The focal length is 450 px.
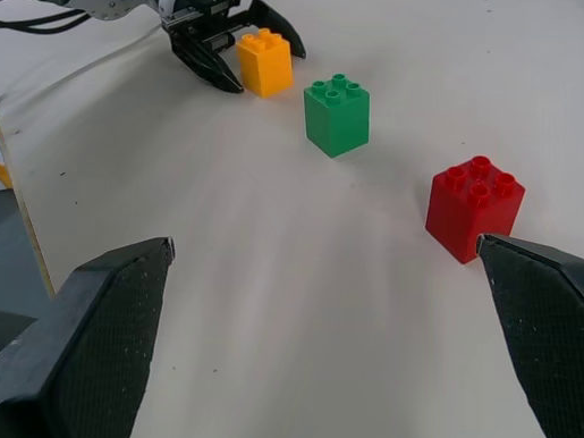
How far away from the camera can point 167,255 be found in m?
0.104

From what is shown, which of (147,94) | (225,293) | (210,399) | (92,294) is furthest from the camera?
(147,94)

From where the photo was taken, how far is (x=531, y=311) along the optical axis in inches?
3.17

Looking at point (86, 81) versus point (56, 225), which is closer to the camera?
point (56, 225)

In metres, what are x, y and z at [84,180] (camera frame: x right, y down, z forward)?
(-0.145, -0.027, 0.315)

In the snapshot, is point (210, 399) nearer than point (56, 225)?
Yes

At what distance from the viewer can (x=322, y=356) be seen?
19.8 centimetres

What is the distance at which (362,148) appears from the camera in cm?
30.5

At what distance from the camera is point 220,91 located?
0.387 m

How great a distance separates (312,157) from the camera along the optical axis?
0.998 feet

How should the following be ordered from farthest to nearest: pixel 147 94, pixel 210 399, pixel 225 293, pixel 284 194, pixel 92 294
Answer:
pixel 147 94
pixel 284 194
pixel 225 293
pixel 210 399
pixel 92 294

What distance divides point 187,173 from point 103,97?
0.513 feet

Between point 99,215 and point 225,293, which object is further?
point 99,215

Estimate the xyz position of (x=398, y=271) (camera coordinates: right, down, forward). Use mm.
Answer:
(54, 27, 226)

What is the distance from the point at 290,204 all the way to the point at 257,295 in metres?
0.068

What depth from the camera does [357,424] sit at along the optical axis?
0.572ft

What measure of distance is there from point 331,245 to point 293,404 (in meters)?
0.089

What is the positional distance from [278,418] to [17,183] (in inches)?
10.07

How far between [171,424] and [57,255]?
5.27 inches

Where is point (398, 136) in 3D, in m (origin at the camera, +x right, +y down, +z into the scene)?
(0.074, -0.058, 0.310)

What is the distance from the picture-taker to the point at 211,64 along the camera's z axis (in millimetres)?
366

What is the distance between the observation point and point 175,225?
27.1 cm
